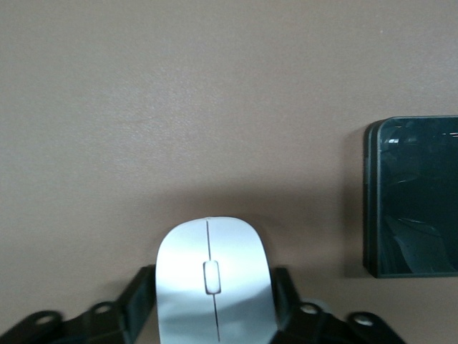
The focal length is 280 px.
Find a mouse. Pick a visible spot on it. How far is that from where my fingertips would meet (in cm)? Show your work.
Where the fingertips would meet: at (213, 280), depth ≈ 16.4 cm
Mouse: at (215, 297), depth ≈ 13.1 cm
Ahead = object depth - fingertip depth = 13.1 - 16.4 = -3.3 cm
Right of the fingertips ≈ 0.3 cm
Down from the fingertips ≈ -0.4 cm
Total distance = √(ahead² + right² + down²) = √((-3.3)² + 0.3² + (-0.4)²) = 3.3 cm
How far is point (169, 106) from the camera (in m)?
0.151
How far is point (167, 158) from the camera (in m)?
0.153
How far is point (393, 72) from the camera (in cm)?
15.3
